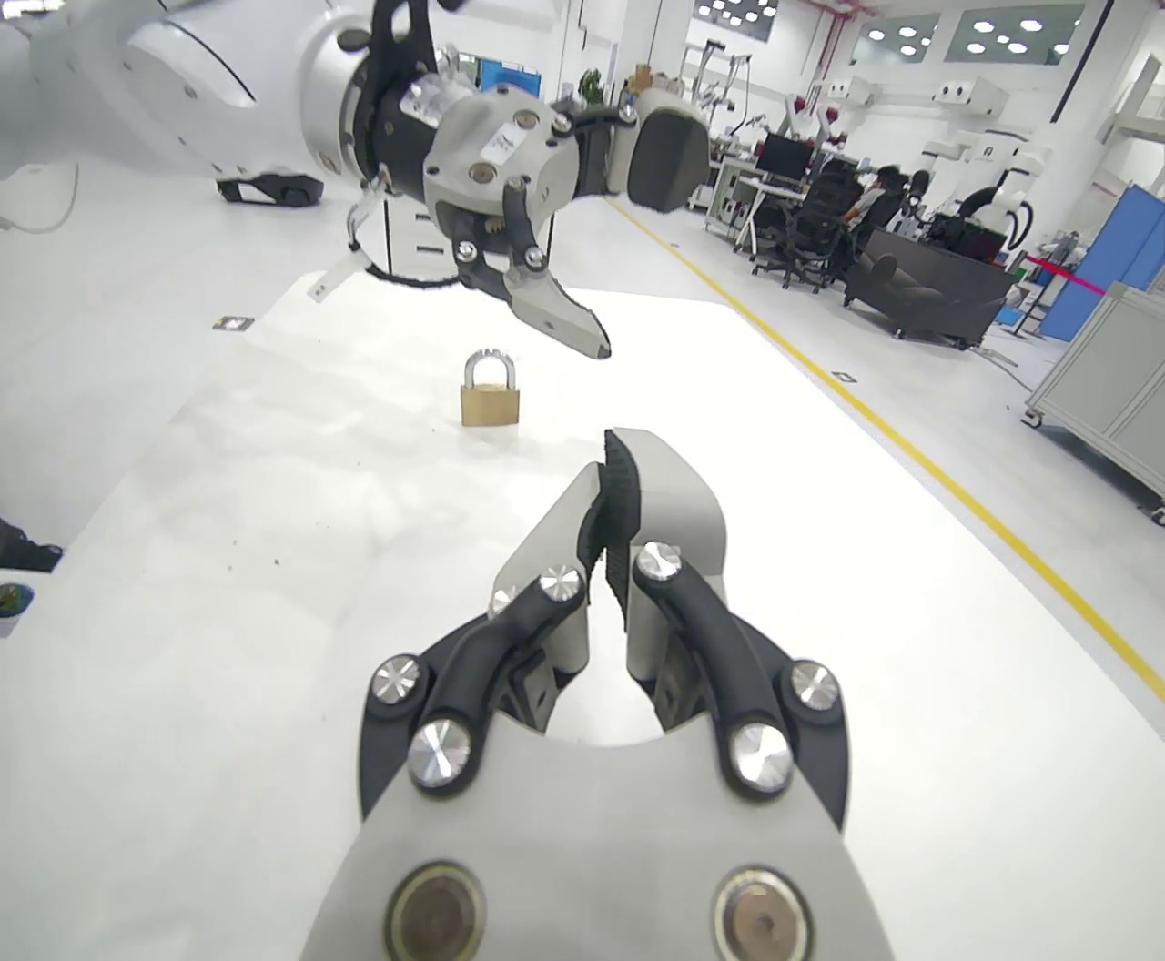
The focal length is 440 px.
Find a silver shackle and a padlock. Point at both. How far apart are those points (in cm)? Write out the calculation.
Silver shackle: pixel (487, 351), depth ≈ 34.6 cm
Padlock: pixel (487, 405), depth ≈ 34.3 cm
Difference across the image ≈ 4.3 cm
Depth difference = 34.6 - 34.3 = 0.3 cm
Distance = √(difference across the image² + depth difference²) = √(4.3² + 0.3²) = 4.3 cm
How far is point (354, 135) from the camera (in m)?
0.189
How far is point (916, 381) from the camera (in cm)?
265.7
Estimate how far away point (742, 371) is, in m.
0.511
